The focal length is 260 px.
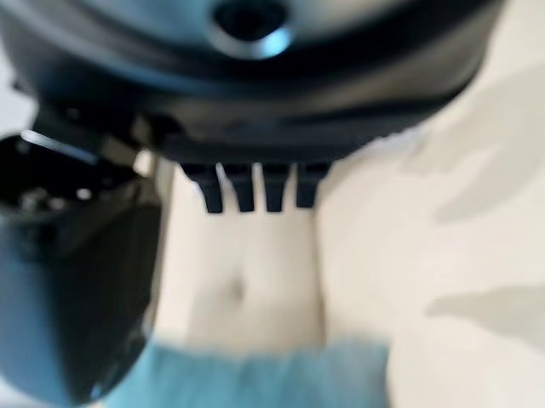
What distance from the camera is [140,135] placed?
0.202 feet

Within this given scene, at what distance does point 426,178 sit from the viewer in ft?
1.118

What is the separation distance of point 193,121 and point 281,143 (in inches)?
0.89

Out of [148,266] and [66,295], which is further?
[148,266]

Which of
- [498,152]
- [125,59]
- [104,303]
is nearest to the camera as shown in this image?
[125,59]

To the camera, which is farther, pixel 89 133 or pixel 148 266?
pixel 148 266

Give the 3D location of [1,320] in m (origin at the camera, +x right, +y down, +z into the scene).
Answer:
(-0.061, 0.024, 0.057)

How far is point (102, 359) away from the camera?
7.5 centimetres

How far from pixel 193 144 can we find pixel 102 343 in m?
0.062

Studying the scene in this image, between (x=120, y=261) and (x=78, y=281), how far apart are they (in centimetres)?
1.1

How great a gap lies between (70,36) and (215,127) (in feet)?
0.095

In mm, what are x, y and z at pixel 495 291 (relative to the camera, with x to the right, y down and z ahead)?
(225, 79, 257)

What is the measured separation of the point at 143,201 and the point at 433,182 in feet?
1.178

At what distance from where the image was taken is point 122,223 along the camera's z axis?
2.53 inches

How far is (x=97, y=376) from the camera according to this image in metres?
0.078

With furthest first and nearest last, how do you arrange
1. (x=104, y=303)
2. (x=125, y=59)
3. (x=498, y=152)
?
(x=498, y=152)
(x=104, y=303)
(x=125, y=59)

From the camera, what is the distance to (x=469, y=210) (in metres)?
0.292

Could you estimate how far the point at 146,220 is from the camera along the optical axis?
0.071 m

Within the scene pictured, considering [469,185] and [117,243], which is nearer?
[117,243]

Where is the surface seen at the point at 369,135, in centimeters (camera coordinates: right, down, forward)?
(2.4, -1.9, 6.3)

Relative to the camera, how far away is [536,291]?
0.233 m

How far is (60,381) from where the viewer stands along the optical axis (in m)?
0.072

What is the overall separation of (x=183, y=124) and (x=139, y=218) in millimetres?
28
